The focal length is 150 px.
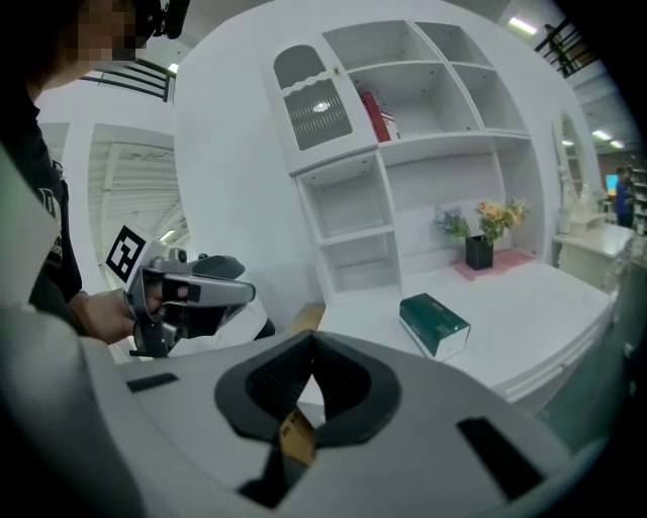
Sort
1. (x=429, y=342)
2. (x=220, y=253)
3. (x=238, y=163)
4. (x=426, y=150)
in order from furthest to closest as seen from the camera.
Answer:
(x=220, y=253) > (x=238, y=163) > (x=426, y=150) > (x=429, y=342)

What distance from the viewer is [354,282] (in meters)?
0.71

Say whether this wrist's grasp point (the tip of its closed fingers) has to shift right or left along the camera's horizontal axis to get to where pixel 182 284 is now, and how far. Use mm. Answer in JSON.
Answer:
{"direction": "left", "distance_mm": 142}

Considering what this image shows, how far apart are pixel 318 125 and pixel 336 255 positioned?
563 mm

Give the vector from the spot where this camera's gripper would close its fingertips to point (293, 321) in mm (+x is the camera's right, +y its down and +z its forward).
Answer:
(-108, 249, 604)

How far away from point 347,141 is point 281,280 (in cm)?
78.5

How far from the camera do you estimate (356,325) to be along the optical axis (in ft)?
1.45

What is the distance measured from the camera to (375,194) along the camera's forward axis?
0.64m

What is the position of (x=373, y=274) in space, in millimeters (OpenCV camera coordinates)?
(273, 76, 718)

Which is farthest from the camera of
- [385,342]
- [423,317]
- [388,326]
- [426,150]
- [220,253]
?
[220,253]

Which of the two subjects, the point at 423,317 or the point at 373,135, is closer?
the point at 423,317

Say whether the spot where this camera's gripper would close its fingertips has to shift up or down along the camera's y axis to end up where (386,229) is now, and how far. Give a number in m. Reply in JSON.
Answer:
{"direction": "up", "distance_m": 0.148}

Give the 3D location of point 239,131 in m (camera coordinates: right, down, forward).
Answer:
(-0.487, -0.798, 0.725)

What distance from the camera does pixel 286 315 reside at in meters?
0.99

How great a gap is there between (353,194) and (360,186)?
4.9 centimetres

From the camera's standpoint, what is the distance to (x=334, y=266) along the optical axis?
0.74 metres

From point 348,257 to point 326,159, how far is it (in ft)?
1.54

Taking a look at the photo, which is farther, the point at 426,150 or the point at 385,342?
the point at 426,150

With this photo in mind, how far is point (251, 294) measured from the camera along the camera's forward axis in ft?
0.55

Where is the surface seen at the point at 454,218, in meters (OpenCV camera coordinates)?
(0.560, -0.168, 0.492)

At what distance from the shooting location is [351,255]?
75.3 cm

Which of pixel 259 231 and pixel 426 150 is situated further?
pixel 259 231

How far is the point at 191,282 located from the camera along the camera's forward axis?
137 mm

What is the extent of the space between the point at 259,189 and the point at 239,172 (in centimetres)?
19.9

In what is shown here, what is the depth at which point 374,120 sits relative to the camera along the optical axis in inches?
16.32

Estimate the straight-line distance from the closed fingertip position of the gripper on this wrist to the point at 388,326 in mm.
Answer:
379

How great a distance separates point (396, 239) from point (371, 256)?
278mm
